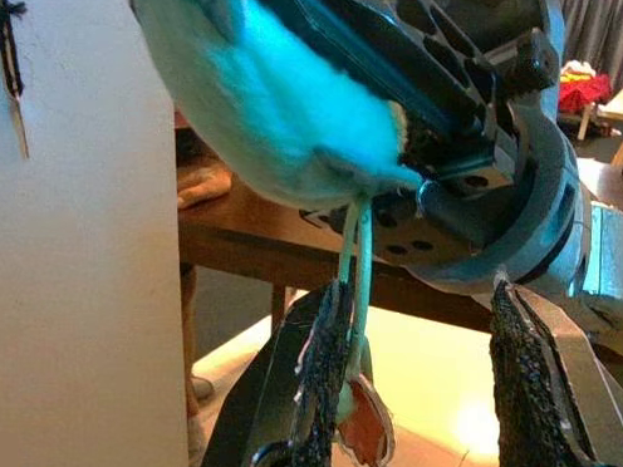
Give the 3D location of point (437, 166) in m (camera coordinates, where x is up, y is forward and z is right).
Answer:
(0.016, 0.121, 0.031)

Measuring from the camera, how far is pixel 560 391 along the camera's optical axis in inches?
2.92

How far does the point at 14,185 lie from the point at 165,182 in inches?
5.83

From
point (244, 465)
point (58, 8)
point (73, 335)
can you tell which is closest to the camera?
point (244, 465)

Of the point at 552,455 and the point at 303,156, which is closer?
the point at 552,455

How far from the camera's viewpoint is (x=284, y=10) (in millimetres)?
76

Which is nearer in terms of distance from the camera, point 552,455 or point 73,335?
point 552,455

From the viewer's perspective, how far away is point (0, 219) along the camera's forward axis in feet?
1.359

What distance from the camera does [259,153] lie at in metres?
0.089

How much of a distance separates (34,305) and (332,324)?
1.438 ft

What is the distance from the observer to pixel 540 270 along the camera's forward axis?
165 mm

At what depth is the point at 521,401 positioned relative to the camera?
8.1 cm

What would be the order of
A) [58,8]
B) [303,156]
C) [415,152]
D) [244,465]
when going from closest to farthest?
[244,465], [303,156], [415,152], [58,8]

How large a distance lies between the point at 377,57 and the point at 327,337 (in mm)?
51

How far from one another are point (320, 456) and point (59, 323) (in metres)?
0.464

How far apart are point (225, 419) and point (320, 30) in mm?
61

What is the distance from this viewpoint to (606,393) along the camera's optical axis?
0.072 metres

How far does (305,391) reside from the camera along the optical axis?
78mm

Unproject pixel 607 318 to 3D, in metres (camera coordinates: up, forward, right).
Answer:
(-0.034, 0.197, 0.118)

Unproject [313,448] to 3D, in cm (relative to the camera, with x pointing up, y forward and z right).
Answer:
(-3.1, 7.6, 0.0)

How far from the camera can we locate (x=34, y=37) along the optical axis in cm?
39.9

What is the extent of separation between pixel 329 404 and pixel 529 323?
3.8 centimetres
